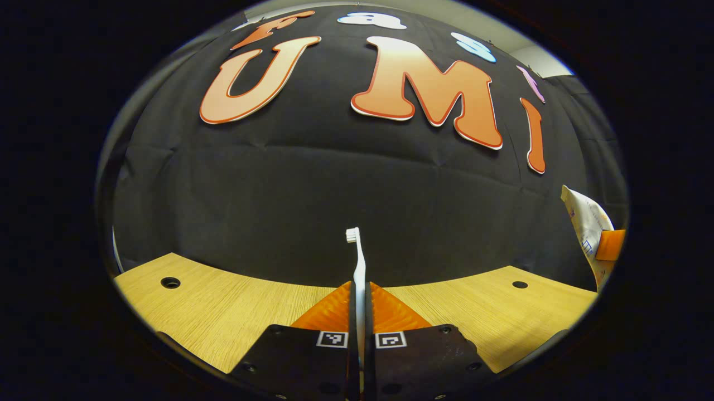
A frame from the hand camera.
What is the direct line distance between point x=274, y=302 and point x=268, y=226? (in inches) 6.7
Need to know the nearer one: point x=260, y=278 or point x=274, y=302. point x=274, y=302
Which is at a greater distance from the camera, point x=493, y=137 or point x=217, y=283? point x=493, y=137
